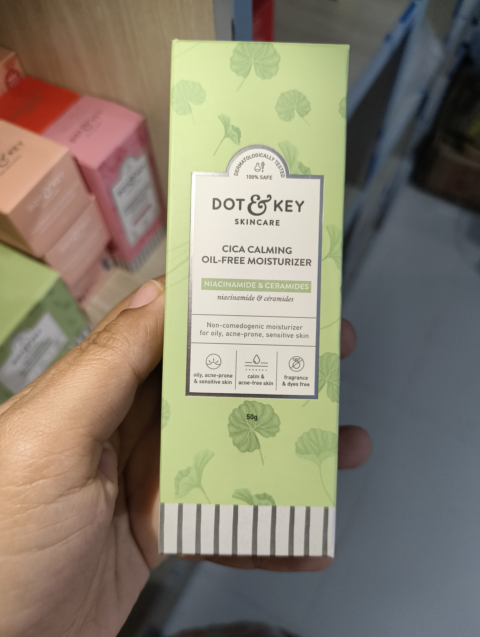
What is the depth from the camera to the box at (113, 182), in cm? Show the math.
Opposite edges: (79, 99), (160, 238)
Real span across the line of sight ≈ 11.2 cm
Span in pixels = √((160 − 79)² + (238 − 99)²) = 161 px
Focal length ≈ 440 px
Depth = focal length × real span ÷ span in pixels = 440 × 11.2 ÷ 161 = 30.6 cm
